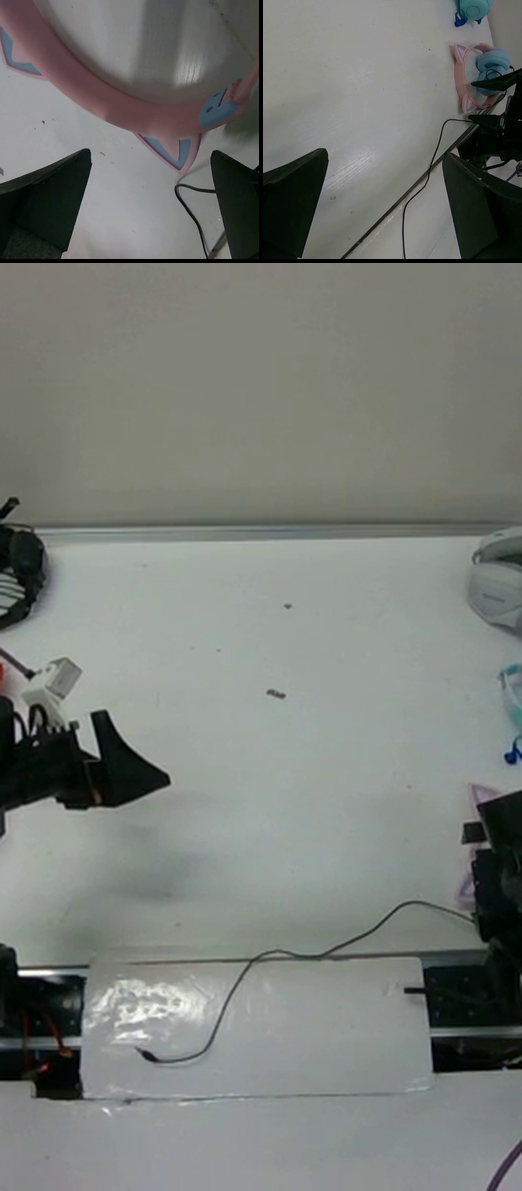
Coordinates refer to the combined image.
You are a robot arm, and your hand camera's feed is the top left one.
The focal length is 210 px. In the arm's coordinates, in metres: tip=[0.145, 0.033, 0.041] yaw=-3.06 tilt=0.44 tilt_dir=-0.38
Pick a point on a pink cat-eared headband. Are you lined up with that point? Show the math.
Pink cat-eared headband: at (122, 114)
Where the gripper would land: (155, 147)
Gap right in the image ≈ -0.026 m
Gap up in the image ≈ 0.020 m
Image right, in the arm's axes = (cos(yaw), sin(yaw)) = (cos(-3.06), sin(-3.06)) = (-0.997, -0.082)
Image up, in the arm's axes = (-sin(yaw), cos(yaw)) = (0.082, -0.997)
Move = gap right × image right + gap up × image up = -0.026 × (-0.997, -0.082) + 0.020 × (0.082, -0.997) = (0.028, -0.018) m
Goal = tip + move = (0.145, 0.033) + (0.028, -0.018) = (0.173, 0.015) m
Length of the move = √(0.028² + (-0.018)²) = 0.033 m
Lined up (within 0.02 m)? 0.033 ≥ 0.02, so no
